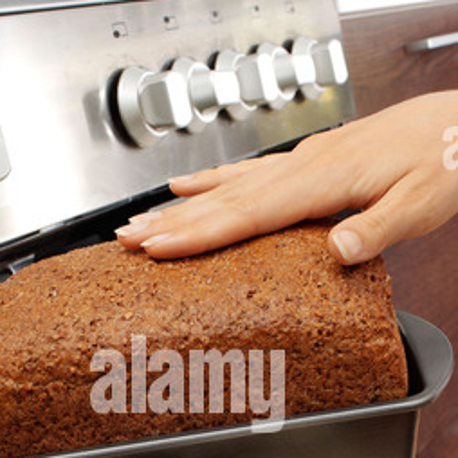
the oven control knob at (152, 103) width: 0.047 metres
distance camera to the oven control knob at (152, 103): 0.861 metres
